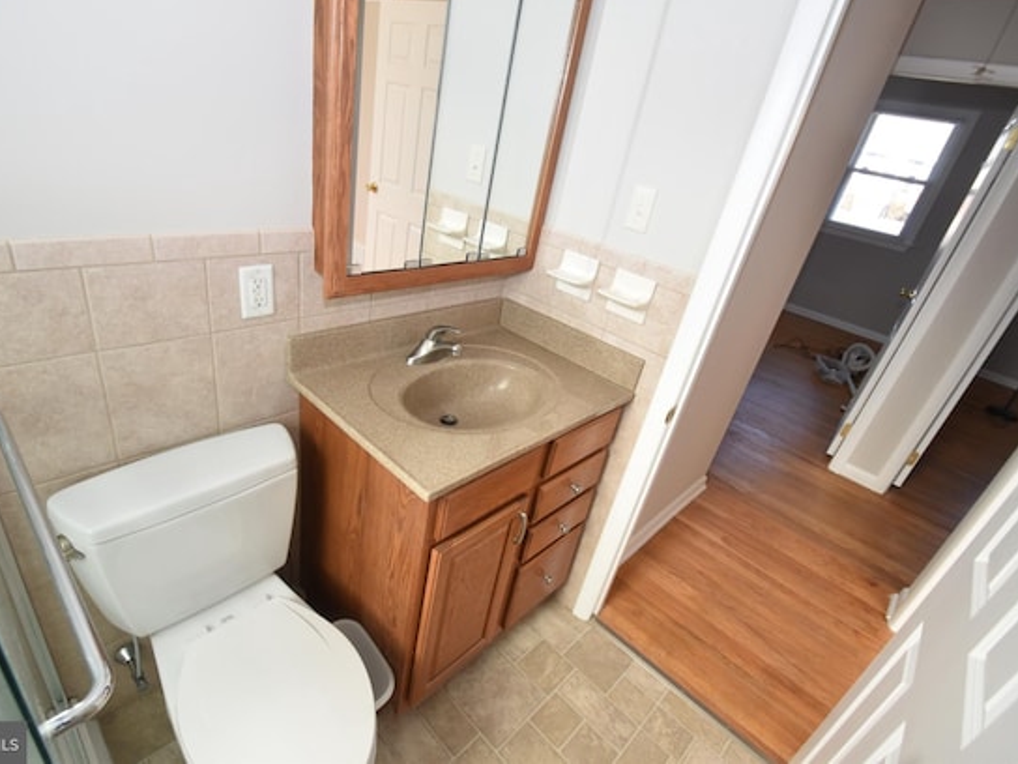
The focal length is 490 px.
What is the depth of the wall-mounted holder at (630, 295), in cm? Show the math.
Endpoints: (598, 289), (648, 308)
Physical size ≈ 14.7 cm
Size in pixels = √((648 - 598)² + (308 - 289)²) = 53 px
Depth = focal length × physical size / size in pixels = 490 × 14.7 / 53 = 135.9 cm
